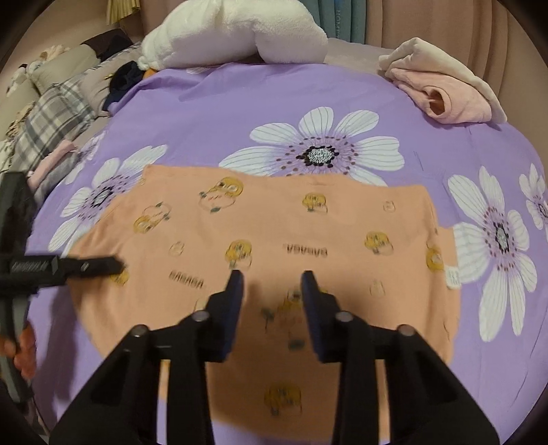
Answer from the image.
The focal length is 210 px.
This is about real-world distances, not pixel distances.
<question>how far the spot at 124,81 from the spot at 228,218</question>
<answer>Somewhere around 64.5 cm.</answer>
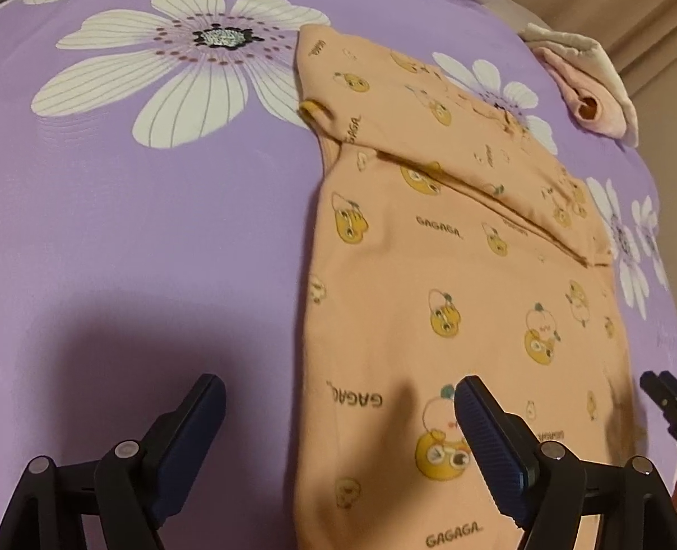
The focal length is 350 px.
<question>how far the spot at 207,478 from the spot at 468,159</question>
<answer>Somewhere around 25.9 cm.</answer>
